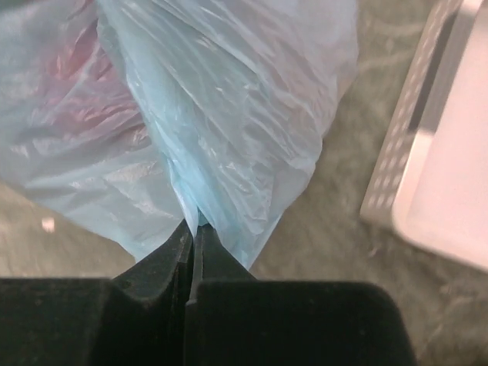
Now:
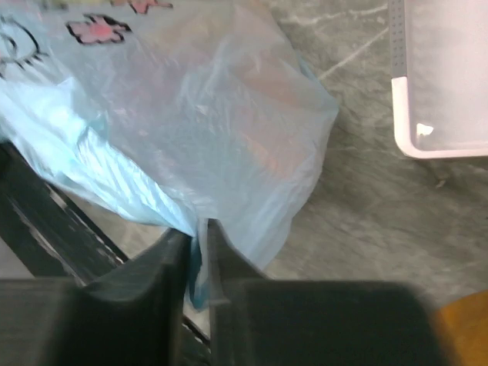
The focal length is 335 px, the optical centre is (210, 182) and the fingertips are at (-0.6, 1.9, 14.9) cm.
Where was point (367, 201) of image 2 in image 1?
[297, 247]
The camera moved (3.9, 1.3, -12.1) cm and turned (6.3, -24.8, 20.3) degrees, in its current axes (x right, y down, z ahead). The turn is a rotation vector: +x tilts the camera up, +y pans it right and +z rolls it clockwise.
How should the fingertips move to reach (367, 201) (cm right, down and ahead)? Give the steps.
Same point in image 1: (297, 247)
Lens distortion: small
Corrected for the turn = (297, 247) rotated by (-6.3, 24.8, -20.3) degrees = (520, 233)
Disparity in x = 520 − 367 = 153 px
Pixels from centre = 520 − 210 = 310 px
Depth = (focal length × move right − pixels from centre × move ahead) ÷ disparity = (335 × 3.9 − 310 × (-12.1)) ÷ 153 = (1306.5 − (-3751)) ÷ 153 = 5057.5 ÷ 153 = 33.1 cm
Right of the camera ≈ 15.7 cm
Down from the camera ≈ 1.9 cm
From the fingertips = (right, down, depth) − fingertips = (15.7, 1.9, 33.1) − (-0.6, 1.9, 14.9) = (16.3, 0.0, 18.2) cm
If I closed now, would that point be between the fingertips? no
